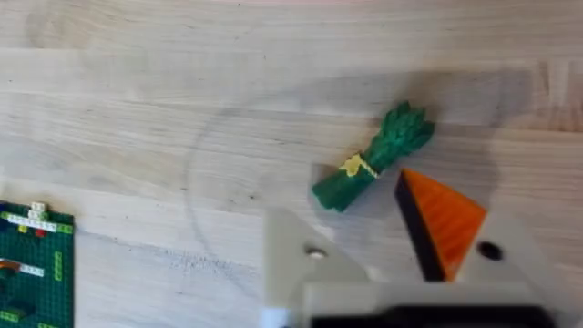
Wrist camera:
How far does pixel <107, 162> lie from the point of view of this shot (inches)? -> about 12.9 inches
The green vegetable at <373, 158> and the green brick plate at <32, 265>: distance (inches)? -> about 14.9 inches
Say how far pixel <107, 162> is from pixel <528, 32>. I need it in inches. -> about 14.4 inches
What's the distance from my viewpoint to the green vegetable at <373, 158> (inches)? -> about 9.3 inches
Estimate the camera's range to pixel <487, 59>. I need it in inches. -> about 9.0 inches
